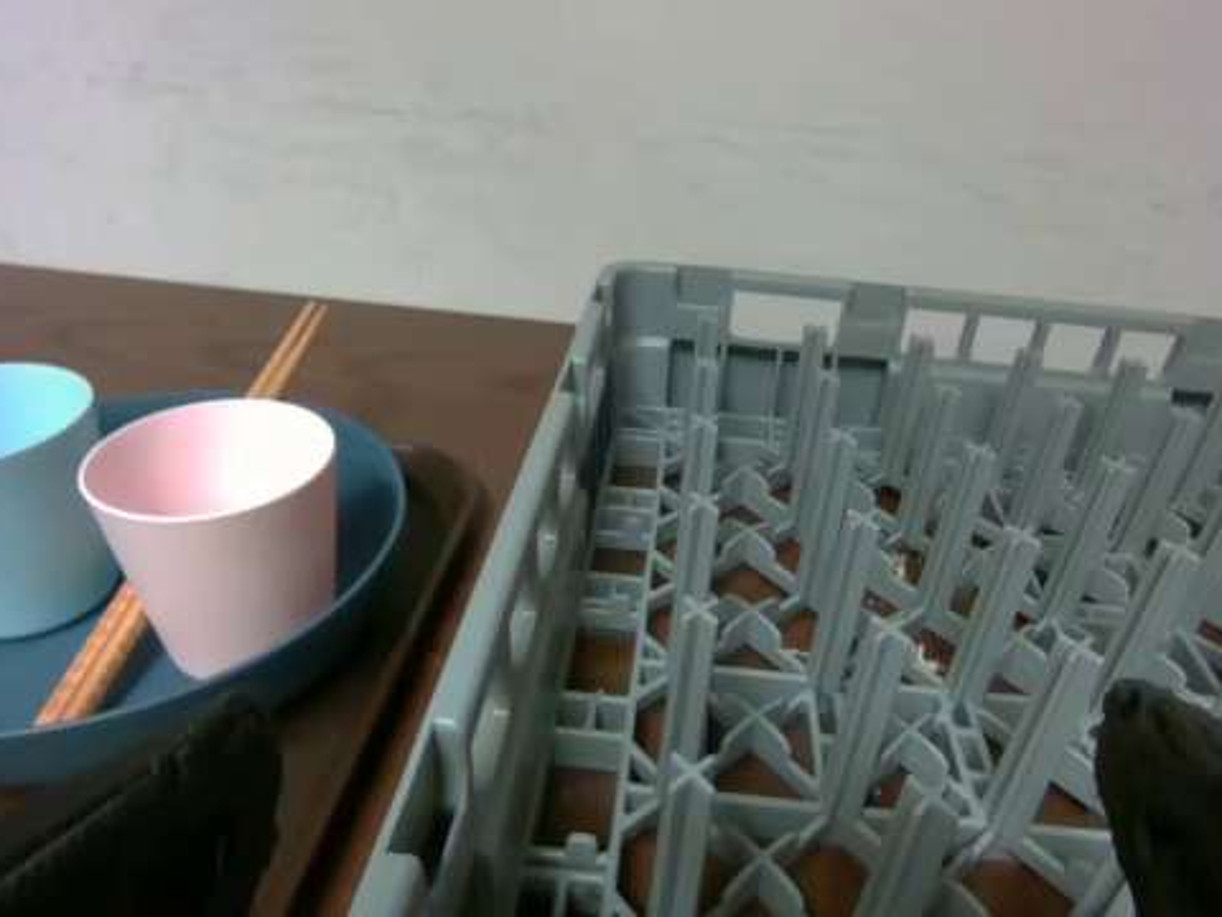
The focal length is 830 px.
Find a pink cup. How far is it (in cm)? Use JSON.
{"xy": [210, 482], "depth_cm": 30.4}
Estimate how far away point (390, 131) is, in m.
0.546
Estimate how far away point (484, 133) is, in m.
0.542
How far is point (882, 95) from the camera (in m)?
0.508
